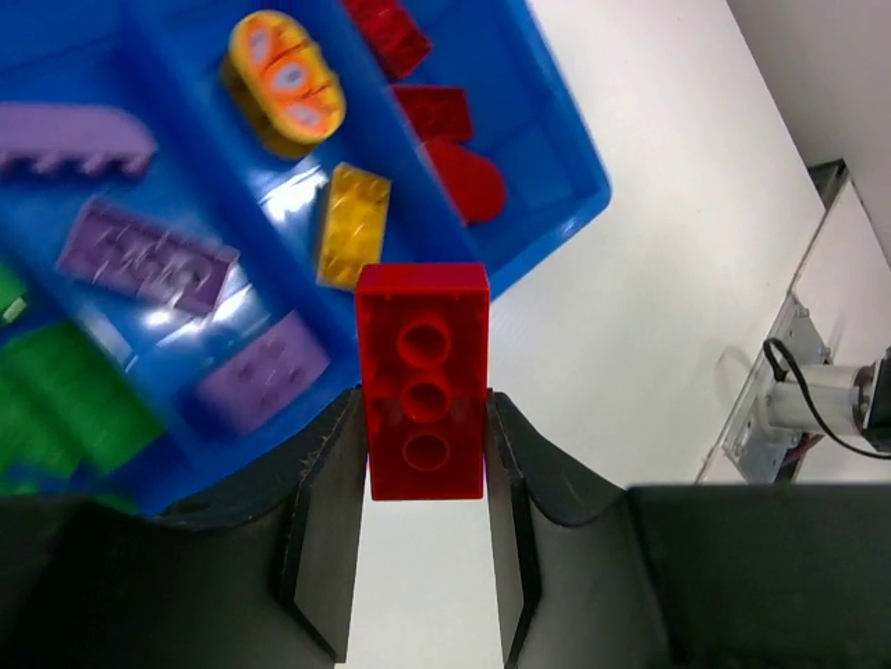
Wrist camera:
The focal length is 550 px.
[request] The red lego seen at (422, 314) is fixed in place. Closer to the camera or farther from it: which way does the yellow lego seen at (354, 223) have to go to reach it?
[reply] Closer
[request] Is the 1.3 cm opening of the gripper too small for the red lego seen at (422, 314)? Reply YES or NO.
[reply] YES
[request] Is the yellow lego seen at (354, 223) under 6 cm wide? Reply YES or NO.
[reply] YES
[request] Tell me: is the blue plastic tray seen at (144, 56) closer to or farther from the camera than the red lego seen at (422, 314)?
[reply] Farther
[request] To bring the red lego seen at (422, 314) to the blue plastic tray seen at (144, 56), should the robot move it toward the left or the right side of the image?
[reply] Left
